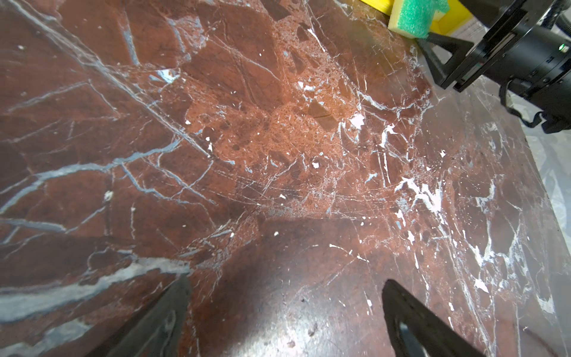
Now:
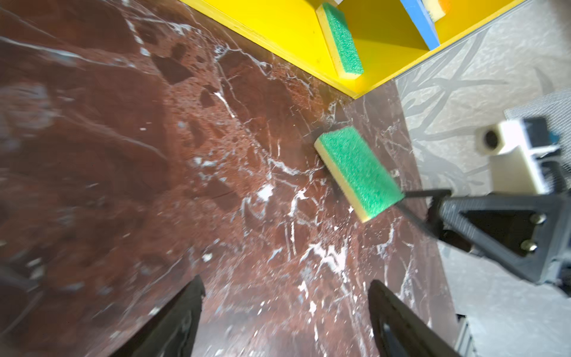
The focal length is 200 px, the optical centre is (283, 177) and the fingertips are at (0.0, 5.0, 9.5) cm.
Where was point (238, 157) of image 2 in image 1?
[332, 86]
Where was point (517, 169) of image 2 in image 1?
out of view
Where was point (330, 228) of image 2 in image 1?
[422, 167]
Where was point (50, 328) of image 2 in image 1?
[221, 186]
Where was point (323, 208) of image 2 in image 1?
[413, 146]
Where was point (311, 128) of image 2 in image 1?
[394, 68]
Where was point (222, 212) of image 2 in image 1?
[323, 130]
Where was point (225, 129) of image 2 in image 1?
[318, 60]
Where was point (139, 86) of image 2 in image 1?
[254, 21]
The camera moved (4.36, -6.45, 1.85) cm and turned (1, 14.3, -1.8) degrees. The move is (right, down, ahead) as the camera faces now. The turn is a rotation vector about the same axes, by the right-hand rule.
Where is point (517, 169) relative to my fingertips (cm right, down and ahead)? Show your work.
In image 1: out of view, so can't triangulate
Estimated depth: about 20.3 cm
Right of the camera = (x - centre x) * depth / focal length = (517 - 283) * 20.3 / 200 = 23.8 cm
Down from the camera = (y - centre y) * depth / focal length = (169 - 177) * 20.3 / 200 = -0.8 cm
From the fingertips = (right, down, depth) - fingertips = (23.8, -0.8, 20.3) - (0.0, 5.0, 9.5) = (23.8, -5.8, 10.8) cm
Between the fingers? no
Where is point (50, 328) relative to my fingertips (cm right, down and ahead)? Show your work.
In image 1: (221, 186)
Lens distortion: small
Without the rotation = (221, 186) rotated by (-1, -14.3, 1.8) degrees = (160, 188)
Disparity in y = 188 - 328 = -140 px
Pixels from centre = 188 - 177 = 11 px
Depth = (focal length * move down - pixels from centre * move ahead) / disparity = (200 * (-6.45) - 11 * 1.85) / (-140) = (-1290 - 20.35) / (-140) = -1310.35 / (-140) = 9.4 cm
Right of the camera: about -11.0 cm
Down from the camera: about 6.6 cm
From the fingertips = (right, down, depth) - fingertips = (-11.0, 6.6, 9.4) - (0.0, 5.0, 9.5) = (-11.0, 1.6, -0.1) cm
Between the fingers? no
